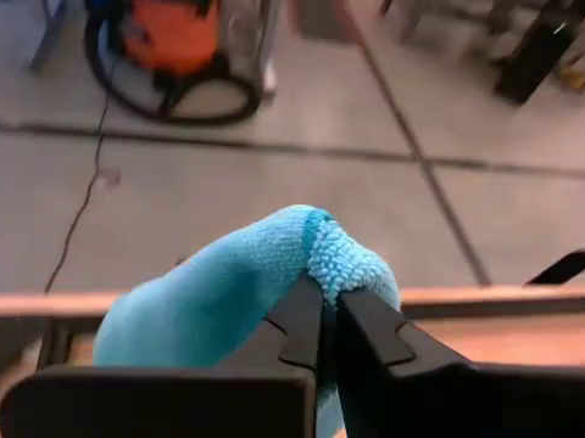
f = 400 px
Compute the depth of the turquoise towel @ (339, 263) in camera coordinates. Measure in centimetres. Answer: ~9.9 cm
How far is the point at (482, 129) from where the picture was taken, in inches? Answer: ~106.9 in
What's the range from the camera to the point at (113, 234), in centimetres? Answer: ~144.7 cm
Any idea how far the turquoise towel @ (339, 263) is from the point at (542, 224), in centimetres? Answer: ~247.9 cm
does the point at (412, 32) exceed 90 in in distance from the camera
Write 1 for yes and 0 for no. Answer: 1
